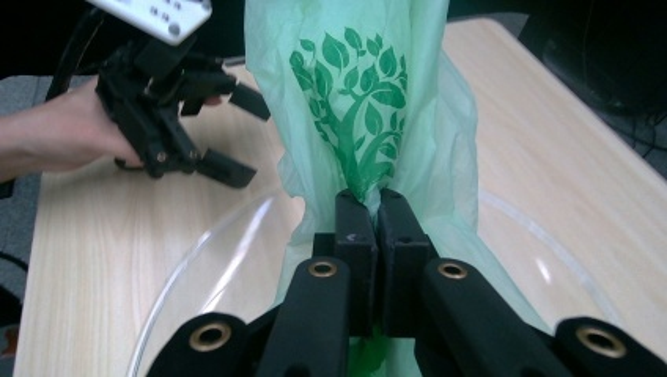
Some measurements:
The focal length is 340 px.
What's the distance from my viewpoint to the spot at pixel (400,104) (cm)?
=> ~10.4 cm
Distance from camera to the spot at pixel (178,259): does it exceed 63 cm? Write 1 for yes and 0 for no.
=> 0
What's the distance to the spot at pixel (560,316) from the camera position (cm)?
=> ~27.5 cm
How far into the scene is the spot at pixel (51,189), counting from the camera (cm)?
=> ~32.5 cm
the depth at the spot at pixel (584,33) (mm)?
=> ~1290 mm
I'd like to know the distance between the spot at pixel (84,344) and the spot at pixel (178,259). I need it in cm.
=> ~8.6 cm
